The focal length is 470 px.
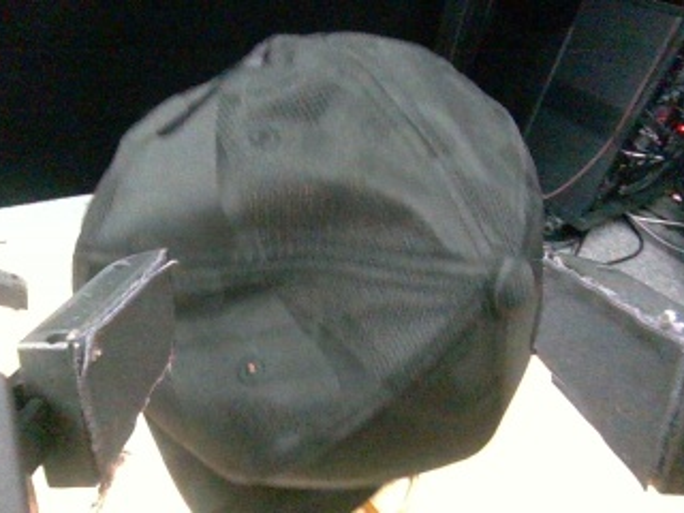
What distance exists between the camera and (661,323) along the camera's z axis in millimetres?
72

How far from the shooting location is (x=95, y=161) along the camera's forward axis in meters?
1.067

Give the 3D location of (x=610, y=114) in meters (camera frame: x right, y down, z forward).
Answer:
(0.715, -0.381, 1.297)

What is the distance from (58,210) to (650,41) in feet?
4.723

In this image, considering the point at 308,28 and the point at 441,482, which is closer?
the point at 441,482

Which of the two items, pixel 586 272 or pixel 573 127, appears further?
pixel 573 127

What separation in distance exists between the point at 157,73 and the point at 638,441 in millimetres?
1137

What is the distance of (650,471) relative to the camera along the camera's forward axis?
0.072m

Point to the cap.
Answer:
[325, 257]

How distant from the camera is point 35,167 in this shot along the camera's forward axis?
100.6 centimetres

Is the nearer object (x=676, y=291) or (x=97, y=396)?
(x=97, y=396)

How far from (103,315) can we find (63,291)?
0.384 meters

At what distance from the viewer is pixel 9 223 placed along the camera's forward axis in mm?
993

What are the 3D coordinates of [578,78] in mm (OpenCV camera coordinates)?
(648, -493, 1327)

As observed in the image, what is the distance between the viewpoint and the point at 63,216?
103.1 cm

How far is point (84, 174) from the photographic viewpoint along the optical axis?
3.522 feet

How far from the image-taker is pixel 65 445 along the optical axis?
6.4cm

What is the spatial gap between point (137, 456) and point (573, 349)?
292 mm
